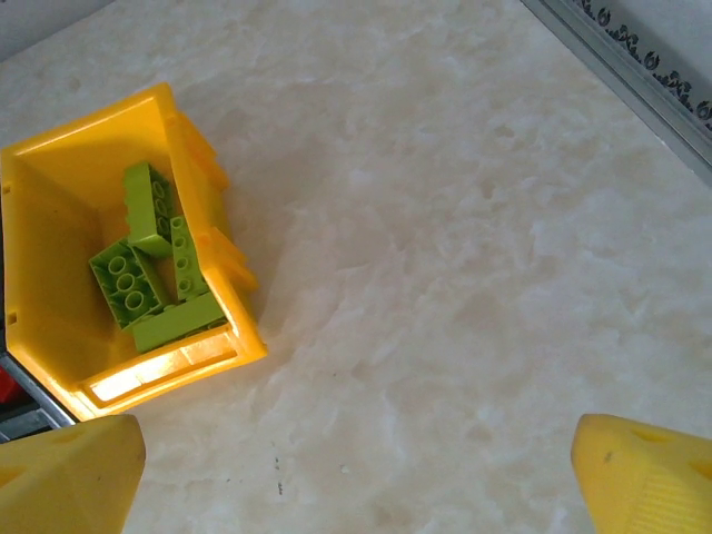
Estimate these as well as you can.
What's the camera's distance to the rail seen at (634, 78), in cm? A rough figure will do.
Approximately 35cm.
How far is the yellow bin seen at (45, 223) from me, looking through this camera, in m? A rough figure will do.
It's roughly 0.28m from the lens.
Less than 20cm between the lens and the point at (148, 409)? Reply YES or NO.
NO
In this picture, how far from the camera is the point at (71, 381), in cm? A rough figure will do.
About 25cm from the camera.
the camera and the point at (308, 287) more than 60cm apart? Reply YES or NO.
NO
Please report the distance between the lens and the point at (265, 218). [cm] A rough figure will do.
Around 32cm.
